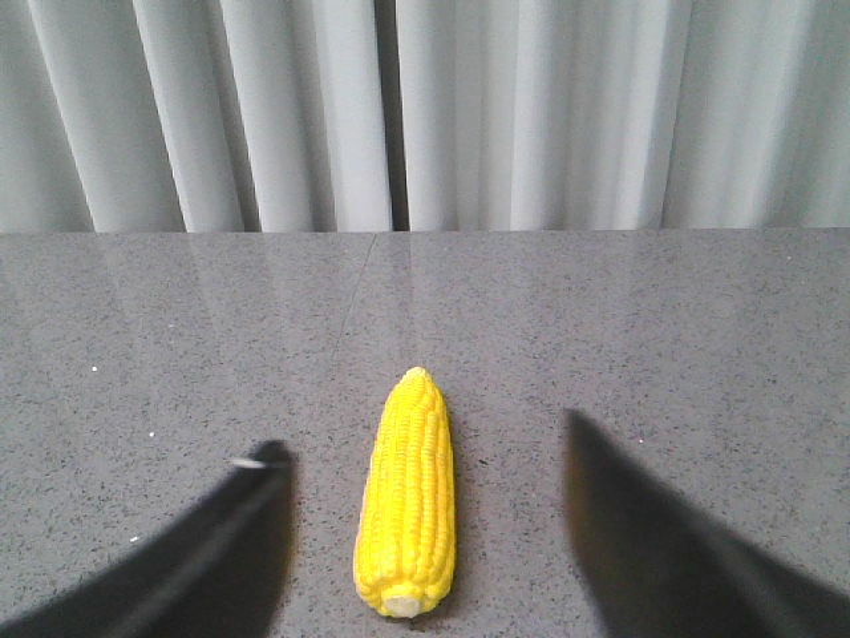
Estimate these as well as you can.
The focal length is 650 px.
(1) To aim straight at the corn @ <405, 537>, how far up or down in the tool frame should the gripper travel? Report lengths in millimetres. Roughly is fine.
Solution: 149 mm down
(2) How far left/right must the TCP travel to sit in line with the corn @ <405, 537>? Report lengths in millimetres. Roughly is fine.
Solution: 12 mm left
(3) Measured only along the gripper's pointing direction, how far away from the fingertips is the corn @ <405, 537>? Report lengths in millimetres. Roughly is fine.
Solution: Around 163 mm
